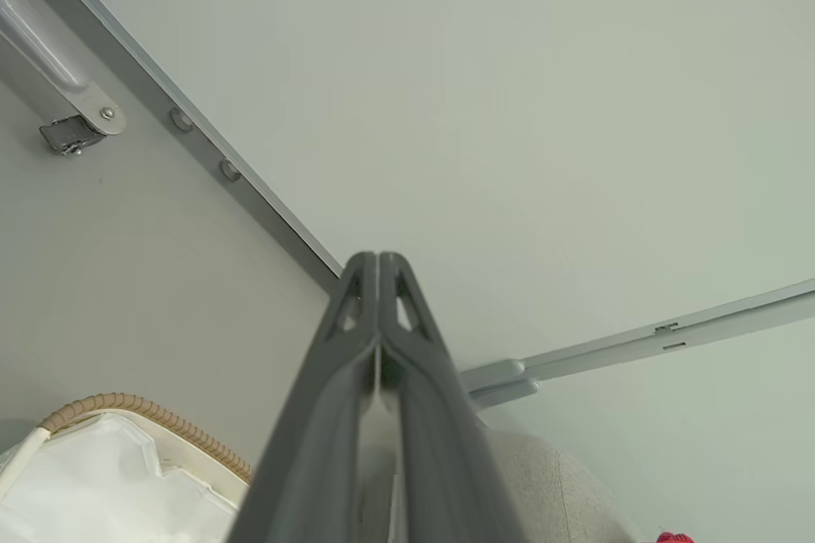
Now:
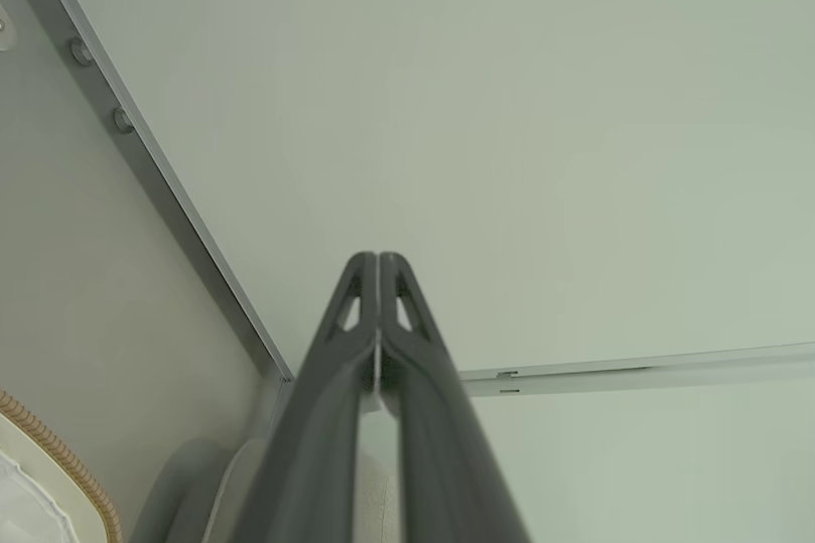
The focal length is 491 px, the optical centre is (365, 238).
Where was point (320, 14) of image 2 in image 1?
[377, 12]
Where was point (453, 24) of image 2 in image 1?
out of view
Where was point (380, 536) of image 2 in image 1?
[565, 515]
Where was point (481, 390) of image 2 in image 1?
[637, 352]
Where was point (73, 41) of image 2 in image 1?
[172, 112]
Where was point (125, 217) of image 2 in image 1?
[250, 253]
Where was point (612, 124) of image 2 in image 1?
[717, 22]
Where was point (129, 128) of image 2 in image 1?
[237, 175]
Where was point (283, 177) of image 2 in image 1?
[381, 179]
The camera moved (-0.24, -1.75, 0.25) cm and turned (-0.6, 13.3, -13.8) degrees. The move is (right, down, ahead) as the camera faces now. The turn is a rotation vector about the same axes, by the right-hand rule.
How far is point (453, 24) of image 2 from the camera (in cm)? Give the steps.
Match in image 1: out of view, so can't triangulate
Depth ≈ 52.7 cm
